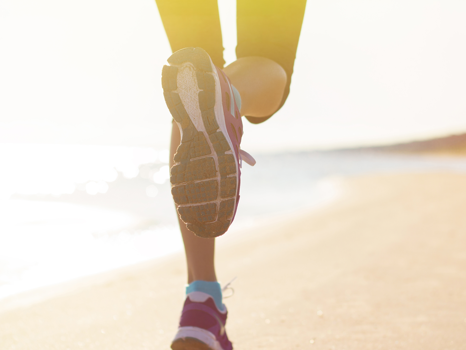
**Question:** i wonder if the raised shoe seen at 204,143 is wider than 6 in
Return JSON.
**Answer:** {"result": false}

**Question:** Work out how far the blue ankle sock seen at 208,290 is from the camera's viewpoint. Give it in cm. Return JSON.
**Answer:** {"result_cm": 108.8}

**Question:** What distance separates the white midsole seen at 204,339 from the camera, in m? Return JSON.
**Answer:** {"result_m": 1.040}

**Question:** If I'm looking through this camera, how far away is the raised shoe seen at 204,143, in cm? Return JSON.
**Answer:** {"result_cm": 92.0}

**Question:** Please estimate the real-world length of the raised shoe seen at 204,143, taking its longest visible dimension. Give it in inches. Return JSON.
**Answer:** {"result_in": 11.1}

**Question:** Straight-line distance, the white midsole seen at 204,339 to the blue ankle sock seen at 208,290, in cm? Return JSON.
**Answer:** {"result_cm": 8.9}

